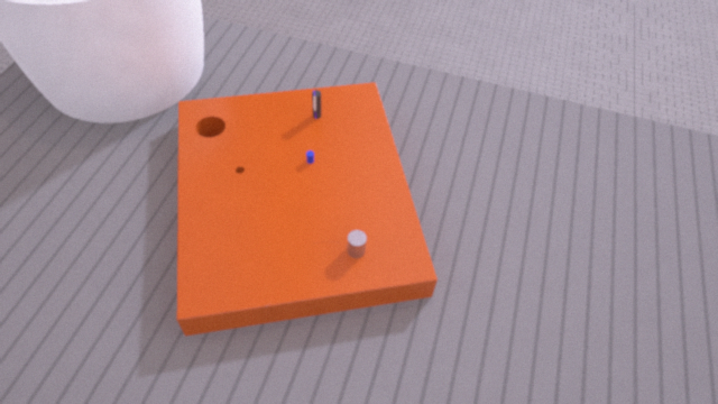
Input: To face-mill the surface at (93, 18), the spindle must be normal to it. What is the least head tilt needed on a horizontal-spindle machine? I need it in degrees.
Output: 1
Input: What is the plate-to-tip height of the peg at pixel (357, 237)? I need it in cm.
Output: 1.3
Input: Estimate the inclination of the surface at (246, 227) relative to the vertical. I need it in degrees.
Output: 90
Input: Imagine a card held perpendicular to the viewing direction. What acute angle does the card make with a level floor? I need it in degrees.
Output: 37
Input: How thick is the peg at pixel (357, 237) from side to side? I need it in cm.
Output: 1.0
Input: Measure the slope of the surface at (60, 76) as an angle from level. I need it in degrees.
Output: 85
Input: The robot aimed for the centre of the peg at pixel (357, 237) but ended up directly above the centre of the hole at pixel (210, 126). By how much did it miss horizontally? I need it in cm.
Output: 12.9
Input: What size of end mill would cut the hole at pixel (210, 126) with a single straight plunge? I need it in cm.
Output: 1.9
